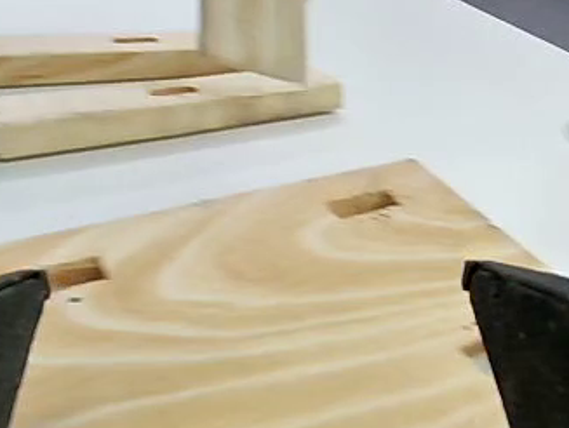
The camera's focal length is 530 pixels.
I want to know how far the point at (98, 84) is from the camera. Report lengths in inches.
13.4
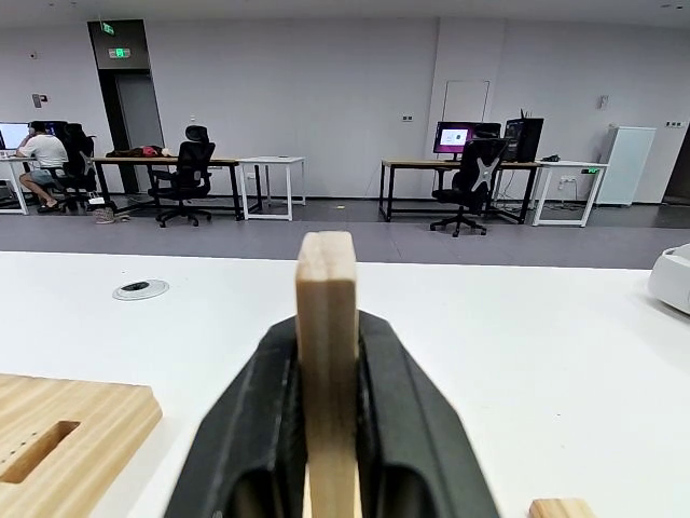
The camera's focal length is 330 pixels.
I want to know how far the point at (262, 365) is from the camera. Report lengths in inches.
2.7
